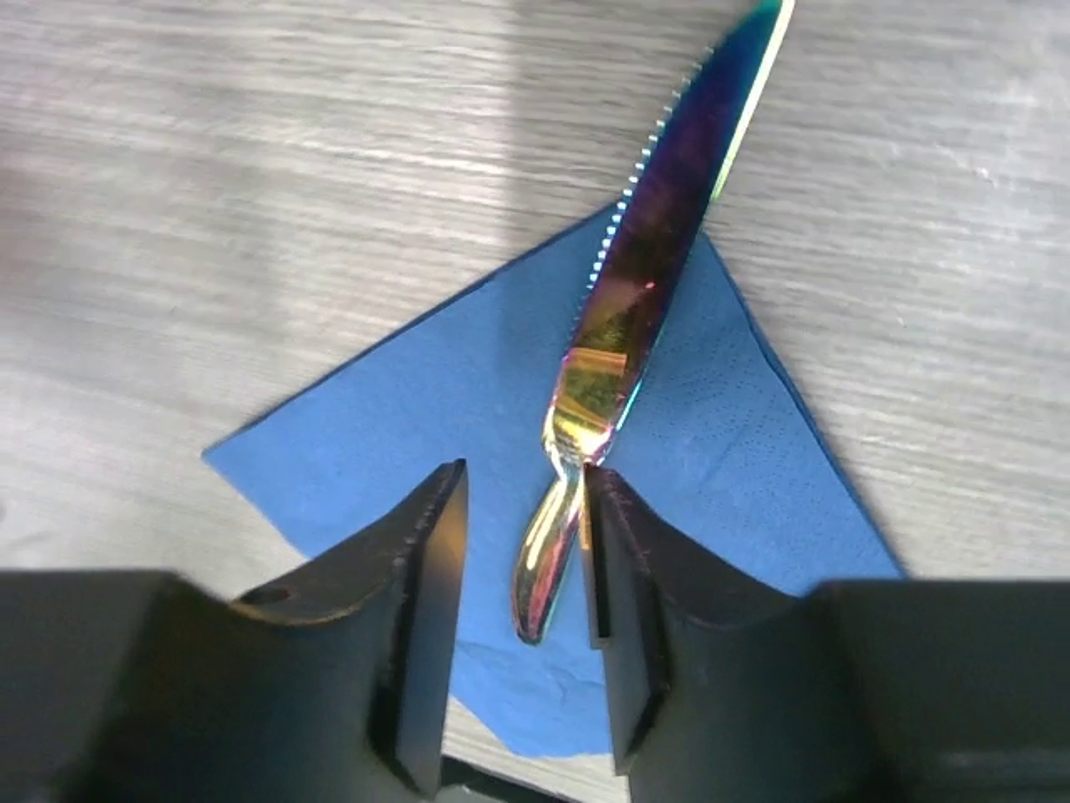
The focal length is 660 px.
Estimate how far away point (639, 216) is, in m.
0.135
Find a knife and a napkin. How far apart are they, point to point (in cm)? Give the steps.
Knife: at (692, 146), depth: about 12.3 cm
Napkin: at (723, 450), depth: about 16.9 cm
Gap across the image: about 6.4 cm
Depth gap = 16.9 - 12.3 = 4.6 cm
Straight-line distance = sqrt(gap across the image^2 + depth gap^2) = sqrt(6.4^2 + 4.6^2) = 7.9 cm
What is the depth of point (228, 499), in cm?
25.9
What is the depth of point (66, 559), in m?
0.345
